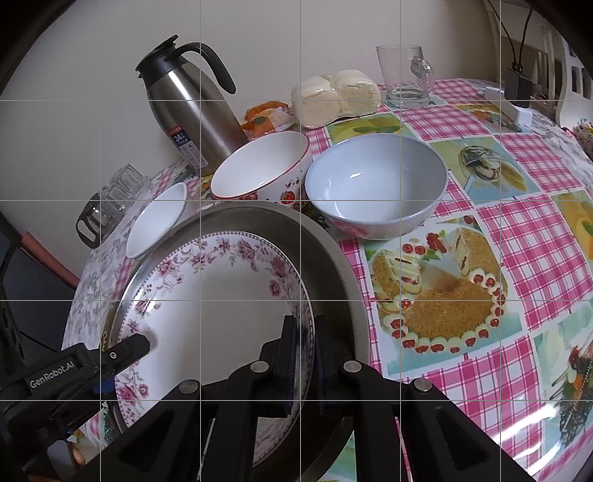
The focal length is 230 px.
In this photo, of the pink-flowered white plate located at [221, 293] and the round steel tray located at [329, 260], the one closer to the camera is the round steel tray.
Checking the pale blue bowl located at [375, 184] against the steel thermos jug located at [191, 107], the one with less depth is the pale blue bowl.
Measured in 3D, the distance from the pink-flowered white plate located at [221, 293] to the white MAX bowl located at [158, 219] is 19.9 centimeters.
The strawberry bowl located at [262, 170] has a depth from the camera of 26.8 centimeters.
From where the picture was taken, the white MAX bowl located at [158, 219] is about 29.1 centimeters away.
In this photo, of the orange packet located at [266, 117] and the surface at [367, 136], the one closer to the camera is the surface at [367, 136].
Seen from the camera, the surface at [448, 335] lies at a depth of 12.2 centimeters.
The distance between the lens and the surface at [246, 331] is 14.9 centimeters.
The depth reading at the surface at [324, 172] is 19.3 centimeters.
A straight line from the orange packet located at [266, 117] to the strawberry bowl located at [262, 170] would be 16.4 centimeters long.
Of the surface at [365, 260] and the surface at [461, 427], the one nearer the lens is the surface at [461, 427].
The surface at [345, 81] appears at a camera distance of 29.4 centimeters.
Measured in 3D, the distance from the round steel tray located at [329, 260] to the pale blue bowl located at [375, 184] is 11.4 centimeters.
